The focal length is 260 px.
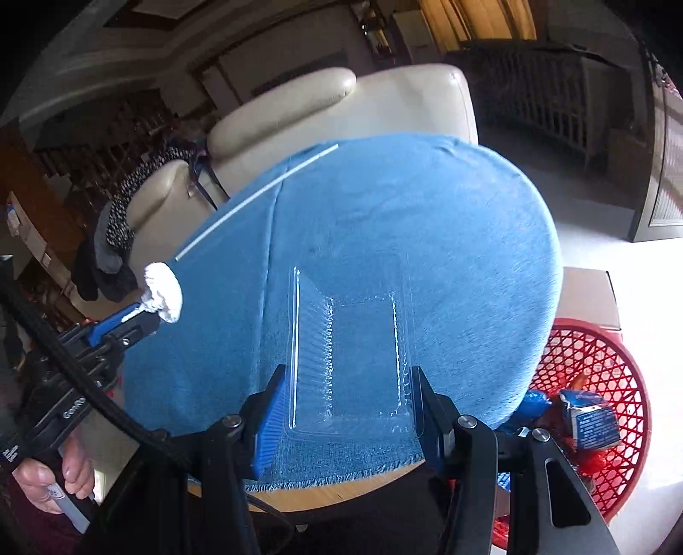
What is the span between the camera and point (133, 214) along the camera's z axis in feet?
2.53

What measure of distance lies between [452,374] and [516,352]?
5.8 centimetres

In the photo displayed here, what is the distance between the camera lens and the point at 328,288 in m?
0.31

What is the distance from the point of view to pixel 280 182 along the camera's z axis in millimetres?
647

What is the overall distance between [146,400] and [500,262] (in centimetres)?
52.5

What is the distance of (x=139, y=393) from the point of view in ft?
1.06

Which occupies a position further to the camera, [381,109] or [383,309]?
[381,109]

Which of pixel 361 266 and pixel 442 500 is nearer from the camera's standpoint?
pixel 442 500

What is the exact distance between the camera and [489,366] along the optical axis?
0.598 feet

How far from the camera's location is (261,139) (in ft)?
2.28

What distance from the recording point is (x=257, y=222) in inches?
20.54

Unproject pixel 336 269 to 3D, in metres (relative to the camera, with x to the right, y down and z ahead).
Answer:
(-0.012, -0.039, 0.324)

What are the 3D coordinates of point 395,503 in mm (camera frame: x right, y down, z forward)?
(40, 164, 164)

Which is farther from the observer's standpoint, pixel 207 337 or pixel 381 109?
pixel 381 109

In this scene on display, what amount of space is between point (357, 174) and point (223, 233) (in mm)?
341

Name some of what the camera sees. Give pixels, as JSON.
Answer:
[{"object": "red basket", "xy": [597, 384]}, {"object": "clear plastic tray", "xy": [354, 342]}]

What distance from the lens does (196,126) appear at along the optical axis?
100.53 inches

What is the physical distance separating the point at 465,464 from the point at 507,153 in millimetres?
2133
